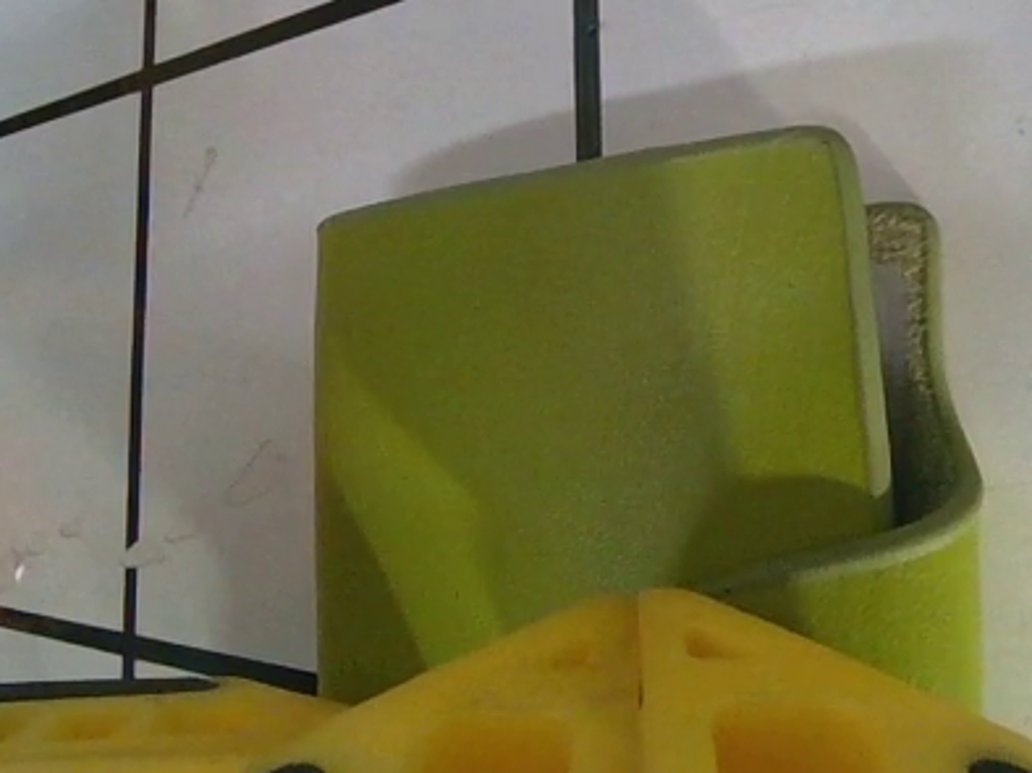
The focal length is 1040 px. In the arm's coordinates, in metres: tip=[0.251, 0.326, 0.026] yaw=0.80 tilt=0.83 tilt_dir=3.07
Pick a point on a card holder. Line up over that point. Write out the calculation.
Card holder: pixel (590, 399)
Going straight down, the gripper lands at: (751, 622)
Offset right in the image: about -0.008 m
Offset up in the image: about 0.023 m
Image right, in the arm's axes = (cos(yaw), sin(yaw)) = (cos(0.80), sin(0.80)) = (0.697, 0.717)
Image up, in the arm's axes = (-sin(yaw), cos(yaw)) = (-0.717, 0.697)
Move = offset right * image right + offset up * image up = -0.008 * (0.697, 0.717) + 0.023 * (-0.717, 0.697) = (-0.022, 0.010) m
Target = tip + move = (0.251, 0.326) + (-0.022, 0.010) = (0.229, 0.336) m
Length of the move = sqrt((-0.022)^2 + 0.010^2) = 0.024 m
Lined up to begin with (within 0.02 m)? 0.024 >= 0.02, so no
